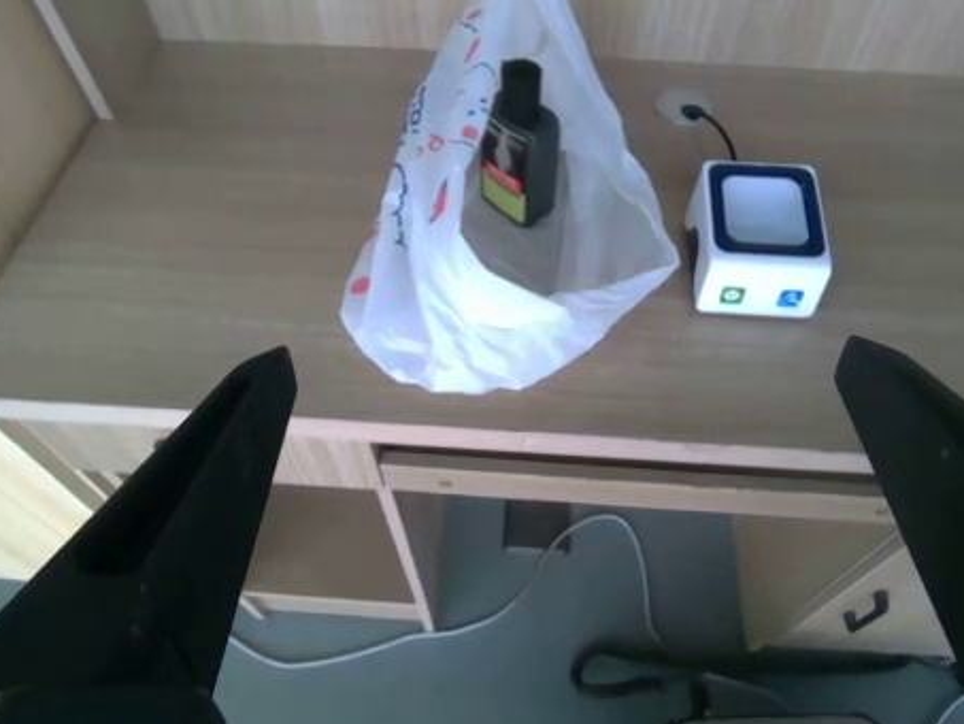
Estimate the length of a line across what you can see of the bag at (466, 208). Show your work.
Physical size ≈ 23.2 cm
Opposite edges: (357, 259), (624, 137)
Apparent size = √((624 - 357)² + (259 - 137)²) = 294 px
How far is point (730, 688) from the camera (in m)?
1.024
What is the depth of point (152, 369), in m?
0.509
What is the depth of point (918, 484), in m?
0.104
